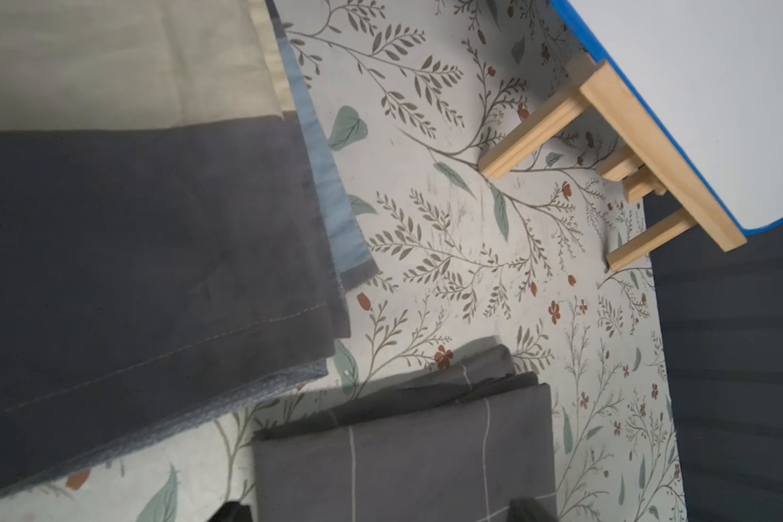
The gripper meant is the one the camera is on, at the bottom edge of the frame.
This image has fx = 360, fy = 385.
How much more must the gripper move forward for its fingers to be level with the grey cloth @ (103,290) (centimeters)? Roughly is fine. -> 4 cm
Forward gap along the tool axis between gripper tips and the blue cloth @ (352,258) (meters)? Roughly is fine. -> 0.11 m
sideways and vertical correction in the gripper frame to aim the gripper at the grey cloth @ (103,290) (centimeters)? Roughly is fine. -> 9 cm left and 4 cm up
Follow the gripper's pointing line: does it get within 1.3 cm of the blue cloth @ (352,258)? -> no
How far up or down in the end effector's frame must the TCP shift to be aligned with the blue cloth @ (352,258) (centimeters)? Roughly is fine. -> 3 cm up
